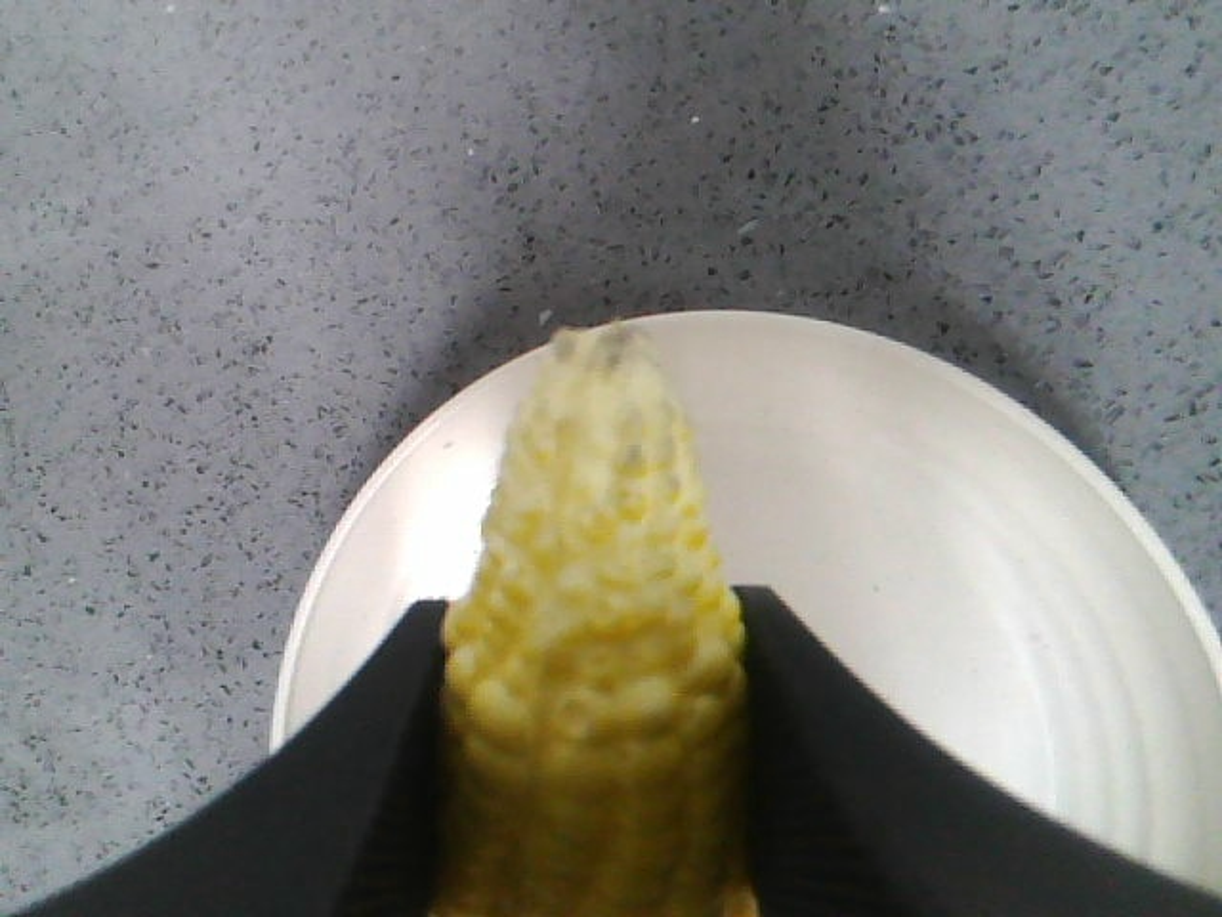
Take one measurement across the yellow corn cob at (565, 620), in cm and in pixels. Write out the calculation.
Actual size ≈ 3.1 cm
Opposite edges: (445, 620), (739, 620)
Size in pixels = 739 − 445 = 294 px
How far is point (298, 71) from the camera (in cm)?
25.8
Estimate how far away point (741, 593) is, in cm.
10.8
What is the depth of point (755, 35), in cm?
22.4
